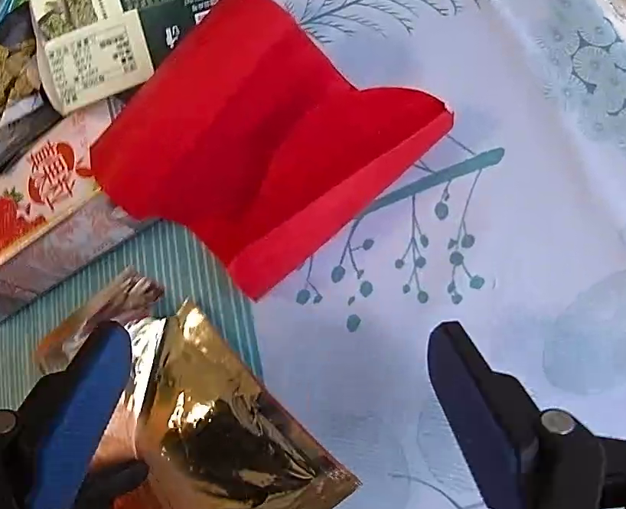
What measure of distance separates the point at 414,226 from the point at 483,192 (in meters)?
0.028

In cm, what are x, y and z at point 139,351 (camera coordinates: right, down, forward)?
(-7.0, 4.1, 18.1)

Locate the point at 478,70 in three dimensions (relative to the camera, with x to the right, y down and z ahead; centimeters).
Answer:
(6.9, -7.3, 17.2)

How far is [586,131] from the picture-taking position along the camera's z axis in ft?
0.501

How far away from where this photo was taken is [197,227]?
180 millimetres

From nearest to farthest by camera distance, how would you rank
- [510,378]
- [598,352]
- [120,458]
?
[510,378] < [598,352] < [120,458]

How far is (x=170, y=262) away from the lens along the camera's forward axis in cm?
19.4

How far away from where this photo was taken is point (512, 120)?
16.3 cm

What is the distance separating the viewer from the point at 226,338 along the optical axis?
178 mm

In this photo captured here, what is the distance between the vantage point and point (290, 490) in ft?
0.502

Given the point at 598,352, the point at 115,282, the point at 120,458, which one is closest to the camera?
the point at 598,352

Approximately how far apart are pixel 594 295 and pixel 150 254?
17.8cm

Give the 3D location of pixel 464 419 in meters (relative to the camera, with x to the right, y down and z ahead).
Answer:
(0.032, 0.036, 0.092)

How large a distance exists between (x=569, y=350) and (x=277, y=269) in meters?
0.104

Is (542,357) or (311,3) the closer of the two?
(542,357)

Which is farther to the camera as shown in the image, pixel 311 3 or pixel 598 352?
pixel 311 3

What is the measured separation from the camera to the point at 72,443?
0.081 meters

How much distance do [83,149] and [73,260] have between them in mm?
53

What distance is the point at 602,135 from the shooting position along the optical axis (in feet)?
0.492

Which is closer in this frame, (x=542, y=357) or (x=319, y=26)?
(x=542, y=357)

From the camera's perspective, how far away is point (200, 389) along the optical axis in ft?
0.561

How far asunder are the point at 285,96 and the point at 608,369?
0.486 feet

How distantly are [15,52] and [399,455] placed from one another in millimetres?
262
